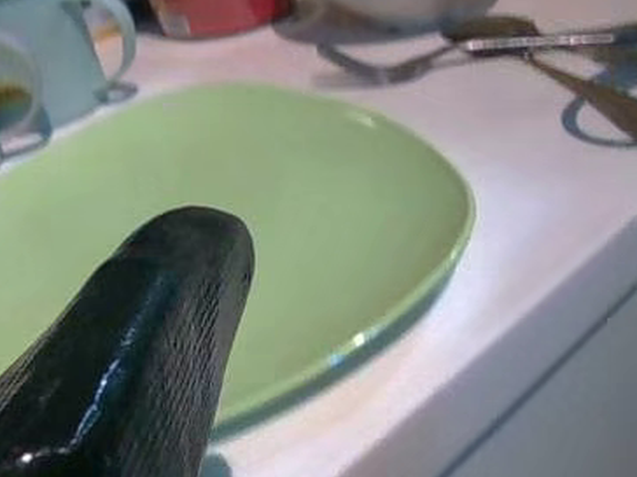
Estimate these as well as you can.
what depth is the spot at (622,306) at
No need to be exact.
I'd say 29 centimeters.
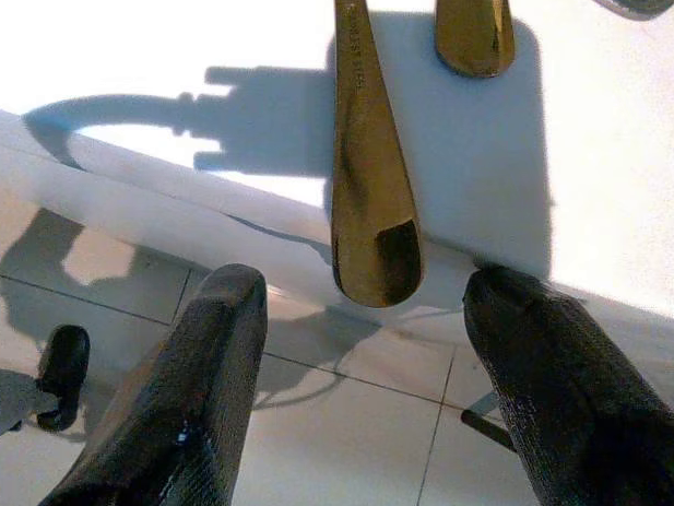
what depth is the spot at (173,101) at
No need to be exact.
I'd say 11 centimeters.
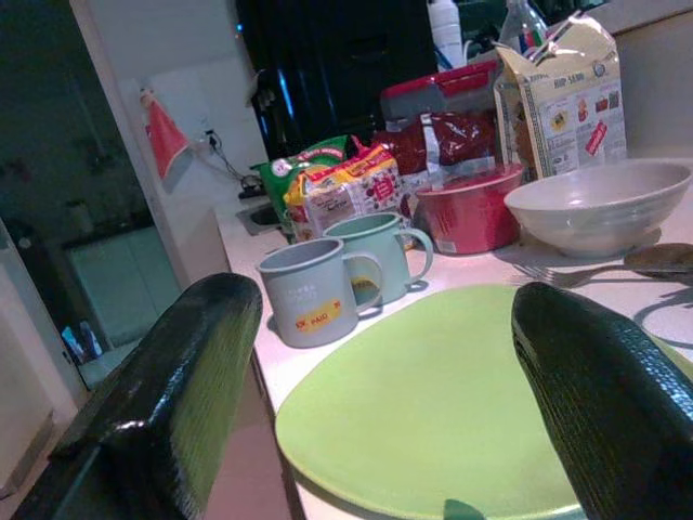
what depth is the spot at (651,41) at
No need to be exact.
I'd say 53 centimeters.
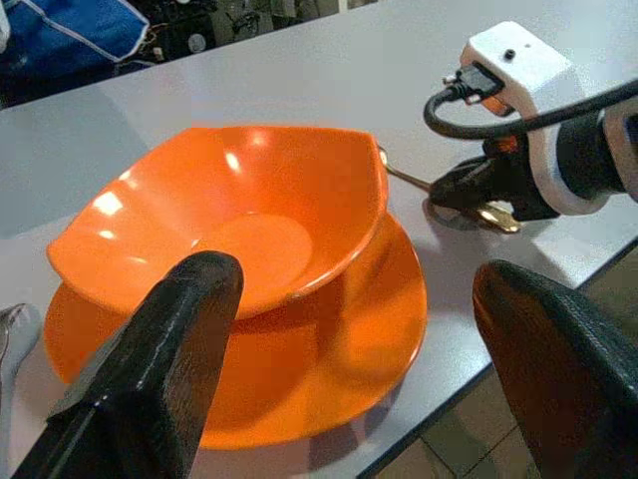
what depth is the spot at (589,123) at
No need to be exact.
I'd say 20 centimeters.
